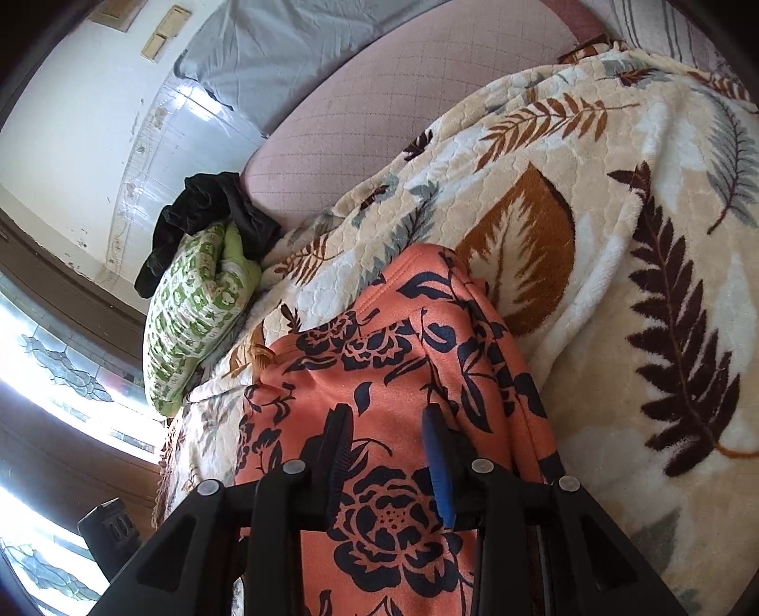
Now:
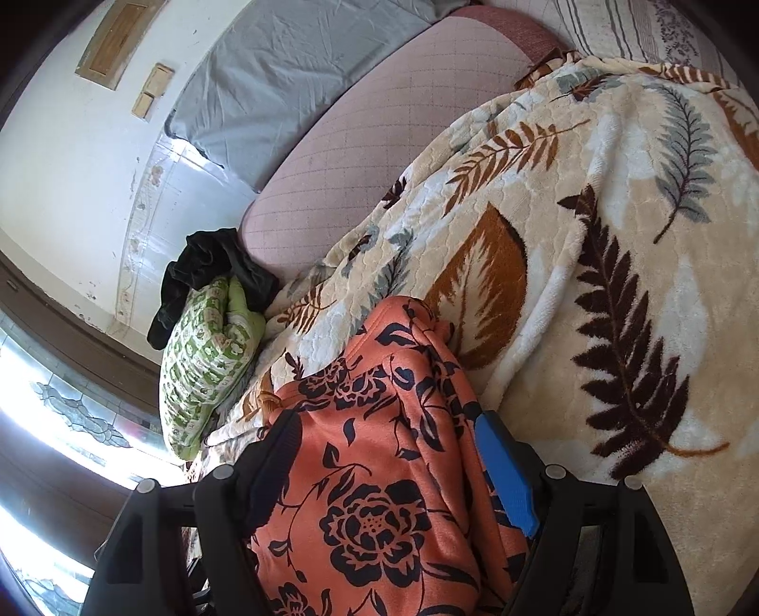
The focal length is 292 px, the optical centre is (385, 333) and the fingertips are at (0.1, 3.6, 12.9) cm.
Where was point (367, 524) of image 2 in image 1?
[386, 518]
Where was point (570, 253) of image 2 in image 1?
[628, 224]
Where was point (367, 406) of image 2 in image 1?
[387, 369]
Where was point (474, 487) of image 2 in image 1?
[527, 478]
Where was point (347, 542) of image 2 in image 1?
[358, 538]
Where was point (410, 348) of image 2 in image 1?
[446, 302]
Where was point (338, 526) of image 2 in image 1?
[346, 518]
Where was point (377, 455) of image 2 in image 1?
[401, 430]
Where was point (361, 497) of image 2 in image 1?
[379, 483]
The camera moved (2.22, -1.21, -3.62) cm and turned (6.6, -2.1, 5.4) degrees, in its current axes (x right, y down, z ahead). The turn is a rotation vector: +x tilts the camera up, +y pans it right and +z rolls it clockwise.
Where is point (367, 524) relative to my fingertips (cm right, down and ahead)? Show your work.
Match in image 1: (386, 518)
Lens distortion: too large to triangulate
Depth: about 13.6 cm
Right of the camera: about -0.9 cm
Down from the camera: about 10.6 cm
From the fingertips = (right, down, depth) - fingertips = (-0.9, 10.6, 13.6) - (0.1, 3.6, 12.9) = (-1.0, 7.0, 0.7) cm
If I closed now, would that point be between the fingertips? no
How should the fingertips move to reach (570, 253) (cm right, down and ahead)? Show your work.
Match in image 1: (628, 224)
Lens distortion: too large to triangulate
Depth: about 15.9 cm
Right of the camera: about 12.3 cm
Down from the camera: about -5.3 cm
From the fingertips = (right, down, depth) - fingertips = (12.3, -5.3, 15.9) - (0.1, 3.6, 12.9) = (12.2, -8.9, 3.0) cm
If I closed now, would that point be between the fingertips? no
